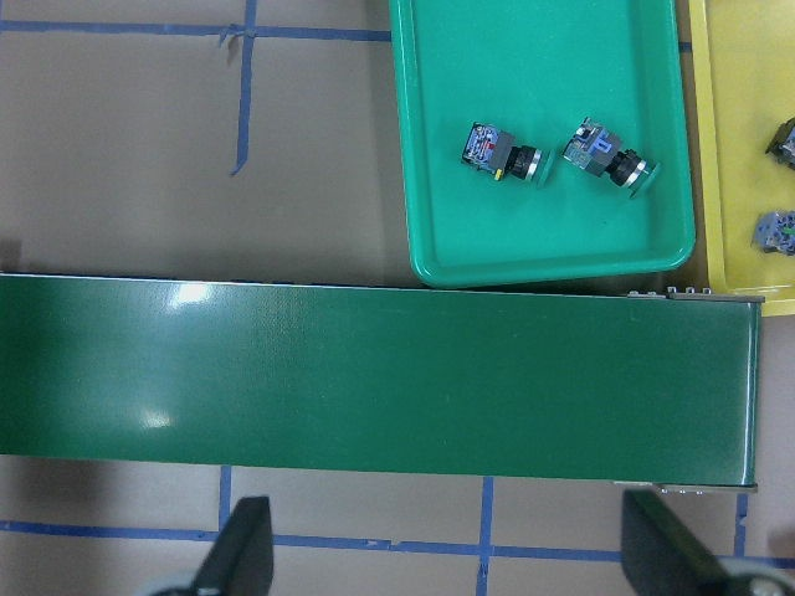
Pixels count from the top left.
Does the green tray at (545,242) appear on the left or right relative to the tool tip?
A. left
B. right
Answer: B
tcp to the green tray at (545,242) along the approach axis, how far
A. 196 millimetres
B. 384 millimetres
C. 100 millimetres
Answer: B
